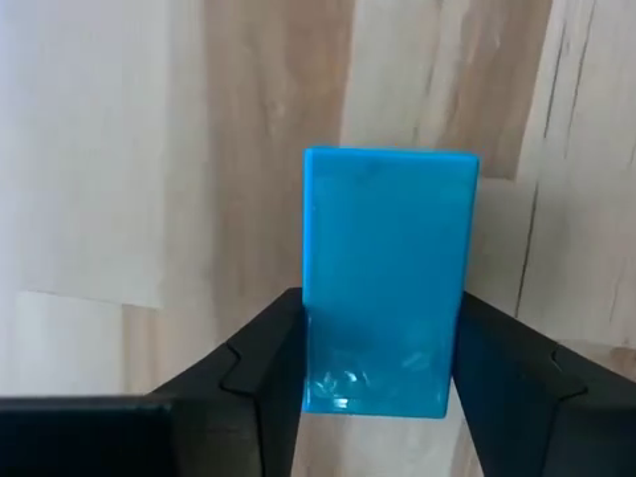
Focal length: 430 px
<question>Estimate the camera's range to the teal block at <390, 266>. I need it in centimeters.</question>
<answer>Approximately 8.7 cm.</answer>
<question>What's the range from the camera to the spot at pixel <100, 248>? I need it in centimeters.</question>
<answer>Approximately 11.5 cm.</answer>
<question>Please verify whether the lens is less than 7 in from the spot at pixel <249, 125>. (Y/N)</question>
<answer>Y.</answer>
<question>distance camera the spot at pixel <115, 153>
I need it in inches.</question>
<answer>Approximately 4.3 in.</answer>
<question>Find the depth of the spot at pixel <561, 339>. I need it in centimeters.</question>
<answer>Approximately 10.8 cm.</answer>
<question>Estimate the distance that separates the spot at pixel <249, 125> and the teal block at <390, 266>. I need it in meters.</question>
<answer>Approximately 0.049 m.</answer>
